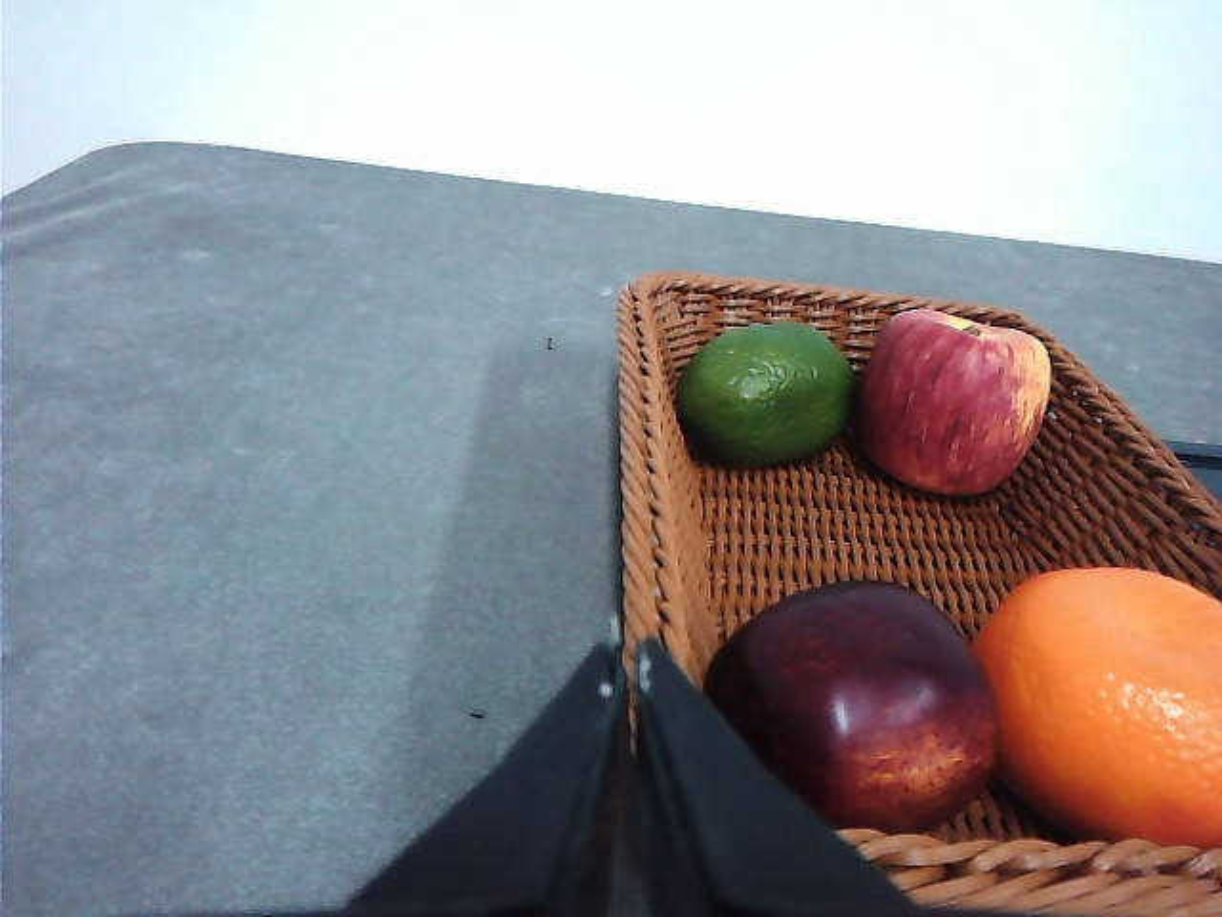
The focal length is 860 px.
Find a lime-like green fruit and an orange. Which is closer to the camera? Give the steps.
Lime-like green fruit: at (766, 392), depth ≈ 33.3 cm
Orange: at (1108, 702), depth ≈ 20.3 cm
Depths: 20.3 < 33.3
Closer: orange
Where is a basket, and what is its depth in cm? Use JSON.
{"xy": [841, 516], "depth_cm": 34.4}
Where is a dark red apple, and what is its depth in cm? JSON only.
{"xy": [858, 700], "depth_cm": 19.0}
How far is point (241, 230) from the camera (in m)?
0.547
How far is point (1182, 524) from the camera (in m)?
0.286
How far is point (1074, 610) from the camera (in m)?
0.223
